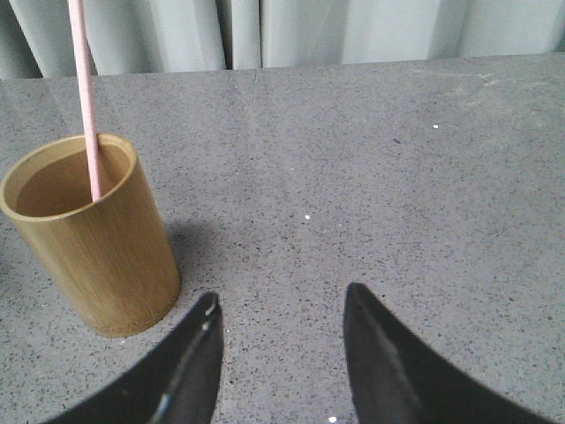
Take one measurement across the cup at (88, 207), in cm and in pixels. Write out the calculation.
Actual size ≈ 14.4 cm
Edges: (43, 146), (166, 312)
Apparent size = √((166 - 43)² + (312 - 146)²) = 207 px
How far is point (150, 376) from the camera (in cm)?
7.4
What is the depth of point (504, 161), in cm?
44.6
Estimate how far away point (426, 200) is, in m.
0.41
